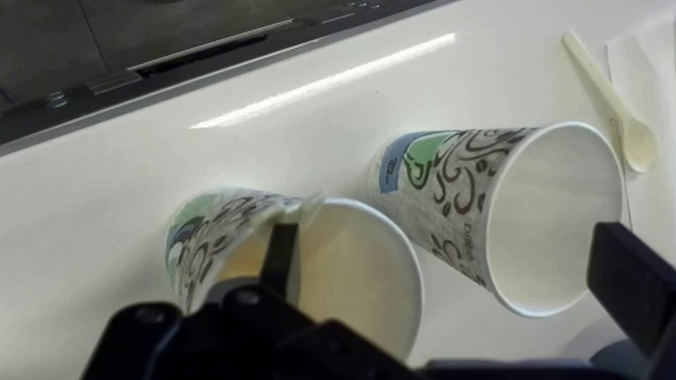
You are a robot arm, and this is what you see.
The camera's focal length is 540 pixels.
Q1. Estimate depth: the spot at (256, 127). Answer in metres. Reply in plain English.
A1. Close to 0.280 m.

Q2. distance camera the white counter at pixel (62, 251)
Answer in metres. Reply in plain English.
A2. Depth: 0.247 m.

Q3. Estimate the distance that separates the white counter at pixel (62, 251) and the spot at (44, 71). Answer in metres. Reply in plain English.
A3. It comes to 0.825 m.

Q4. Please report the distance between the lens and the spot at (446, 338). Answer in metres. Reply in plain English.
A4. About 0.373 m from the camera.

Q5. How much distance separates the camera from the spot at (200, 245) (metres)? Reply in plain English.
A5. Roughly 0.208 m.

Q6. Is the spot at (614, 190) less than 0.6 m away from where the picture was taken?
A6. Yes

